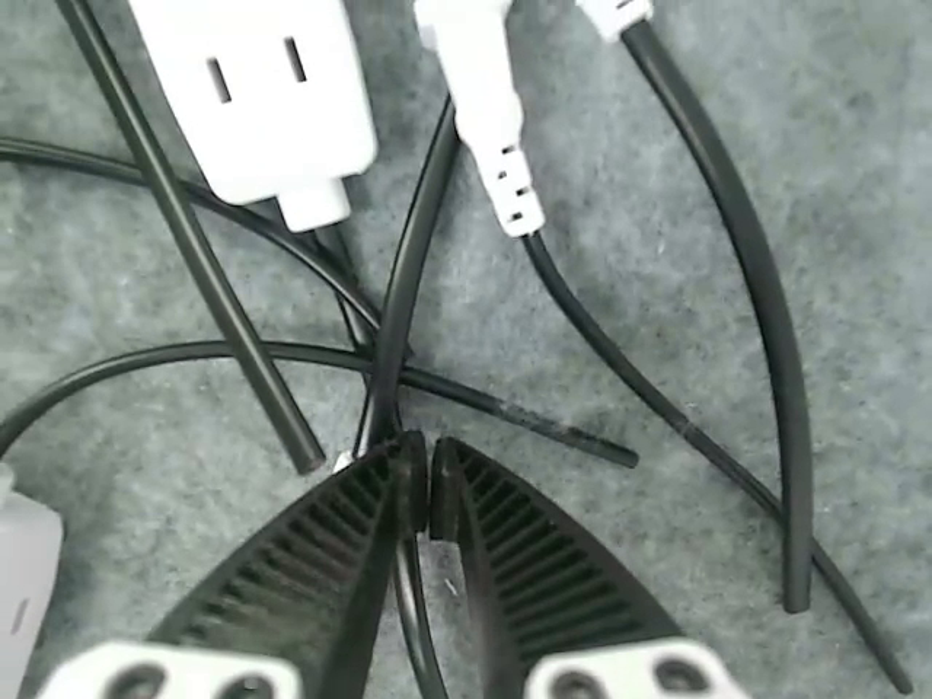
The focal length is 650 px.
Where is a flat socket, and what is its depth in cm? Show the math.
Location: (270, 95)
Edges: (179, 125), (362, 79)
Size in pixels = sqrt((362 - 179)^2 + (125 - 79)^2) = 189 px
Physical size: about 2.9 cm
Depth = focal length * physical size / size in pixels = 650 * 2.9 / 189 = 10.0 cm
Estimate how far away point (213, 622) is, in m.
0.081
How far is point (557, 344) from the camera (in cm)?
13.0
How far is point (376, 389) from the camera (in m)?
0.123
